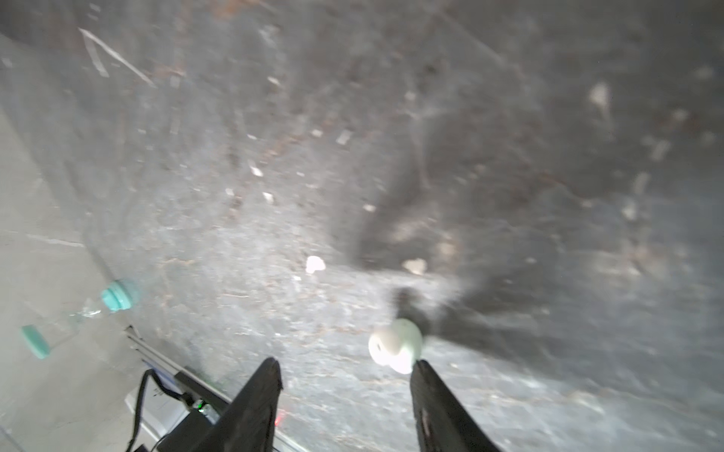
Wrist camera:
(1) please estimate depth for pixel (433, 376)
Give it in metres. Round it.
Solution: 0.08 m
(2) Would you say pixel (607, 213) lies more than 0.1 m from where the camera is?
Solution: no
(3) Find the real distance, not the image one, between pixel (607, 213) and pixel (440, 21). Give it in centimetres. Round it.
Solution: 6 cm
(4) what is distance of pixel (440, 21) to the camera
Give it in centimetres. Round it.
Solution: 6 cm
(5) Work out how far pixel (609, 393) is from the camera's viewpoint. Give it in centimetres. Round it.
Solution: 8 cm
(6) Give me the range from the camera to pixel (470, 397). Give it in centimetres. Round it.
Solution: 11 cm
